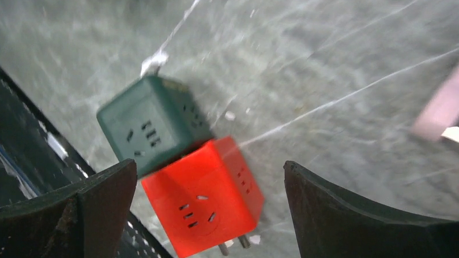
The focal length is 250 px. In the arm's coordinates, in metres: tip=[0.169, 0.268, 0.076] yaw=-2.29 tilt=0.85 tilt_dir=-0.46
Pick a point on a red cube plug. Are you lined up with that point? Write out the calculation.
Red cube plug: pixel (203, 192)
Spot straight below the gripper: (211, 164)
Gap right in the image ≈ -0.005 m
Gap up in the image ≈ -0.018 m
Image right, in the arm's axes = (cos(yaw), sin(yaw)) = (cos(-2.29), sin(-2.29)) = (-0.659, -0.752)
Image up, in the arm's axes = (-sin(yaw), cos(yaw)) = (0.752, -0.659)
Move = gap right × image right + gap up × image up = -0.005 × (-0.659, -0.752) + (-0.018) × (0.752, -0.659) = (-0.010, 0.016) m
New position = tip + move = (0.169, 0.268) + (-0.010, 0.016) = (0.159, 0.284) m
Distance to move = √((-0.010)² + 0.016²) = 0.019 m
Lined up (within 0.02 m)? 0.019 < 0.02, so yes
